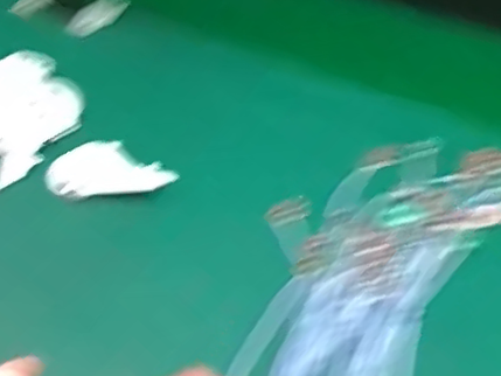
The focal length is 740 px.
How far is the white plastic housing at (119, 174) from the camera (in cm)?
62.8
